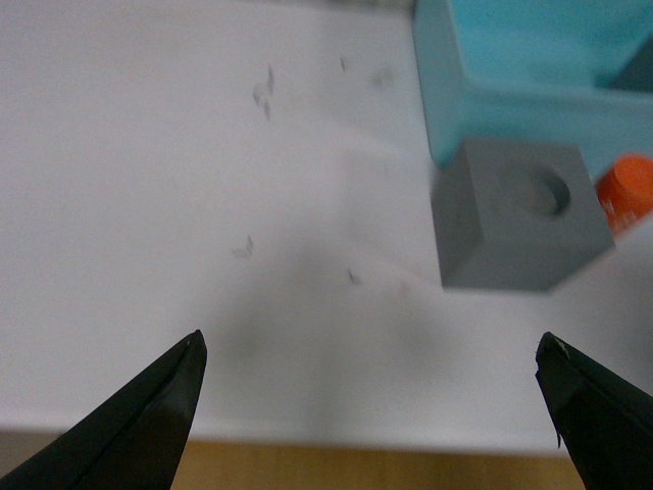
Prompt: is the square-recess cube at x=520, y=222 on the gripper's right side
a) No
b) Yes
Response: b

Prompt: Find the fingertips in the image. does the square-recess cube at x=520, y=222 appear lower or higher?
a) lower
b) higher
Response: b

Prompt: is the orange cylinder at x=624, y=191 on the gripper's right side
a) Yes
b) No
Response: a

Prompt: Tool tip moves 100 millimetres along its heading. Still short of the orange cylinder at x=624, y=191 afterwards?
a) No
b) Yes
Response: b

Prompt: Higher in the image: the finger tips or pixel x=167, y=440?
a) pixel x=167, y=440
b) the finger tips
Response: b

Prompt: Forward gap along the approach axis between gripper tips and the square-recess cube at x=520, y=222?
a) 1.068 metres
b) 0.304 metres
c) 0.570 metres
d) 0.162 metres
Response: d

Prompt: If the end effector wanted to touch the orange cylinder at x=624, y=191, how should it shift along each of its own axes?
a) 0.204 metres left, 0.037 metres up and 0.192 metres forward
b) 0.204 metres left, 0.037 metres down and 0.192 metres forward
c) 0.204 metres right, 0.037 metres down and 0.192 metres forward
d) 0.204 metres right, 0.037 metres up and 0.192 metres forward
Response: c

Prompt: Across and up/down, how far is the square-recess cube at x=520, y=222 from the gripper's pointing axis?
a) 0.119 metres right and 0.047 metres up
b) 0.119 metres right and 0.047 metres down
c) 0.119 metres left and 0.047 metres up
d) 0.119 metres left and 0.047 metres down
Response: b

